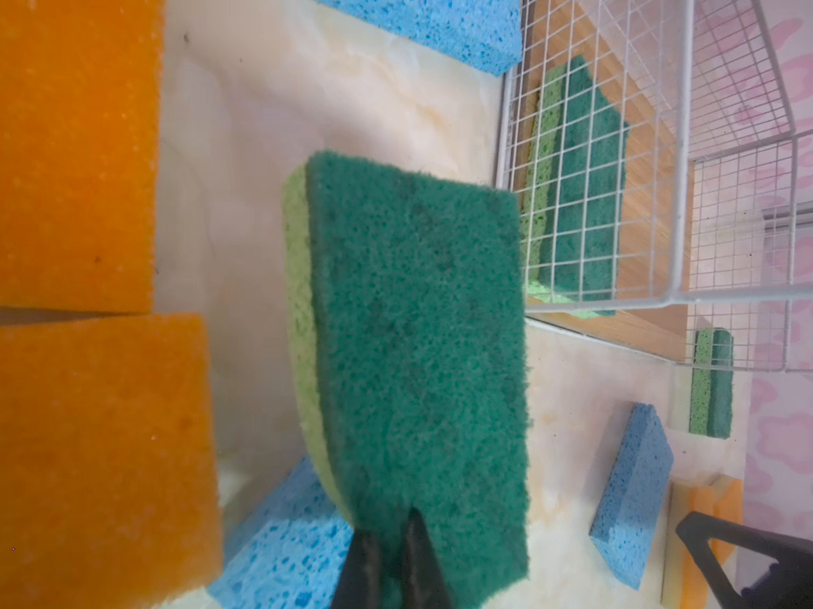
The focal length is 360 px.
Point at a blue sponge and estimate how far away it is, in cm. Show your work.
Location: (639, 478)
Edges: (611, 569), (657, 414)
Apparent span = sqrt((657 - 611)**2 + (569 - 414)**2) = 162 px
Actual span ~ 12.3 cm
Distance = focal length * actual span / apparent span = 360 * 12.3 / 162 = 27.3 cm
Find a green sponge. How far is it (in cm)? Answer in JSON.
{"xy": [409, 330], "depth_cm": 8.8}
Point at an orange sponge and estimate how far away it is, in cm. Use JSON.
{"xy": [53, 519], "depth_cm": 8.0}
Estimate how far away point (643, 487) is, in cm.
29.4
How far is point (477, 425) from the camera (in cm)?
10.3
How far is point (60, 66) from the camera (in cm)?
8.0
